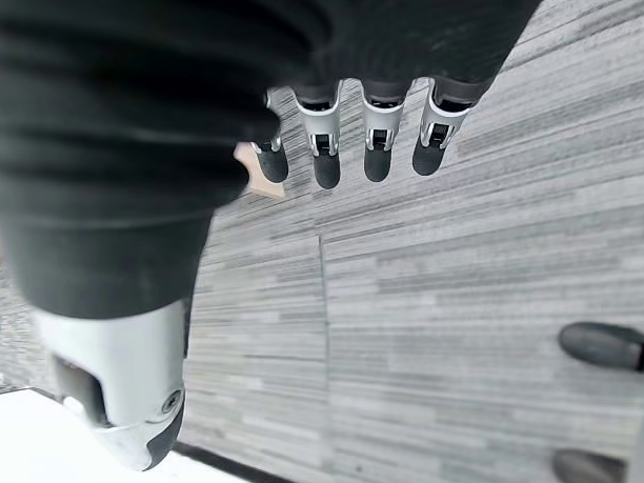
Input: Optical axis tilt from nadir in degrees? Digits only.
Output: 36
